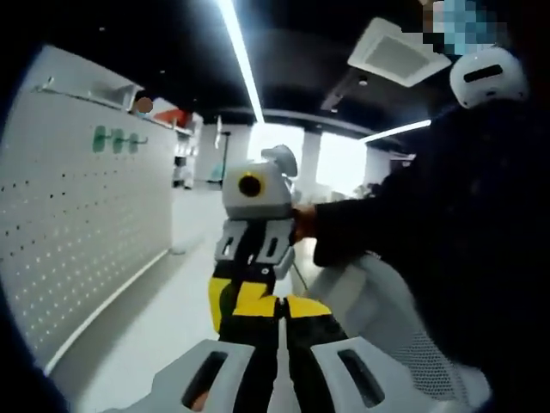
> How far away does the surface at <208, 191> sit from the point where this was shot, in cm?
180.5 centimeters
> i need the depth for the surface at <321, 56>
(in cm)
202.9 centimeters
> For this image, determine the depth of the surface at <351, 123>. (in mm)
4381 millimeters
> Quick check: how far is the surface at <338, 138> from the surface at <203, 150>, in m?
4.039 meters
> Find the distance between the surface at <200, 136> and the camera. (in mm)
4449 millimeters
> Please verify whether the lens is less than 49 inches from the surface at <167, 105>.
No
